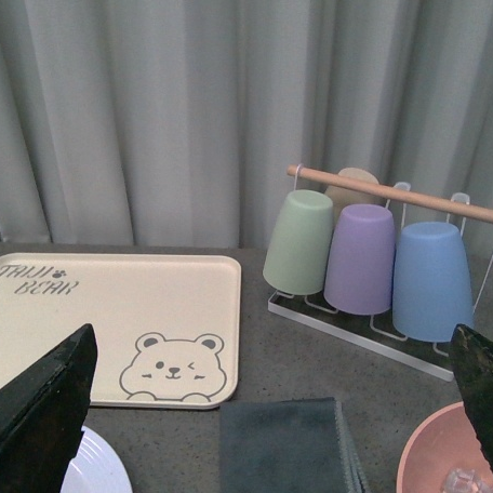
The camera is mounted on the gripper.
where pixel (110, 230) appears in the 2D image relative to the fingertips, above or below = Above
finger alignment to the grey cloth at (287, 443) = Right 4.4cm, then down 28.6cm
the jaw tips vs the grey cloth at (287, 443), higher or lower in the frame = Higher
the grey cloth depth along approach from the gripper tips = 16.8cm
